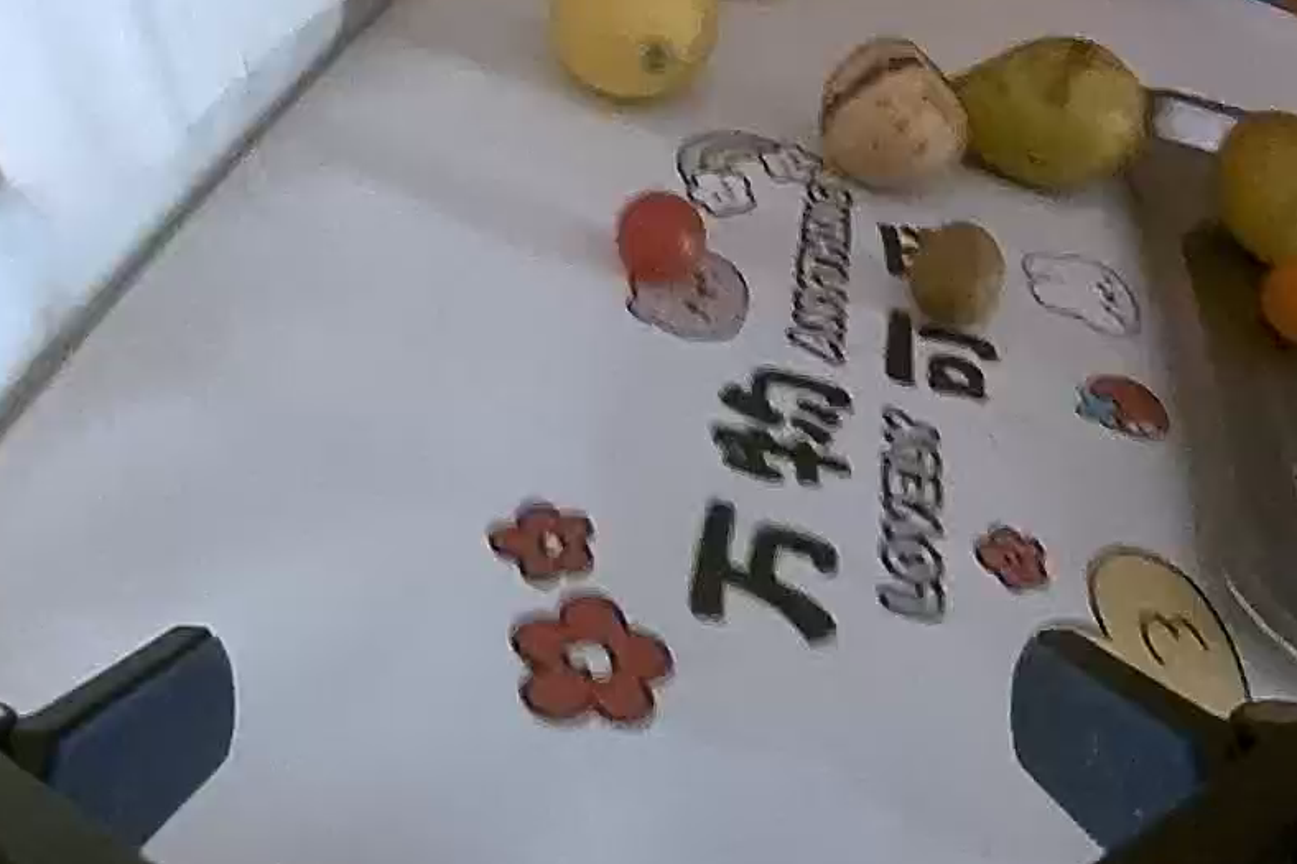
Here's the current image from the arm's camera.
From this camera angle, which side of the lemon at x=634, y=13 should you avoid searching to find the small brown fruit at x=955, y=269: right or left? left
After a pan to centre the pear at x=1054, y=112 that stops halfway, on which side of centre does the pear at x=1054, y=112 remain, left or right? right
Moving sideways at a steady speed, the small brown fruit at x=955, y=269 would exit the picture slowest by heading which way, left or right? left
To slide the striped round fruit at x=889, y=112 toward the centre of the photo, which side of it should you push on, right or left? right
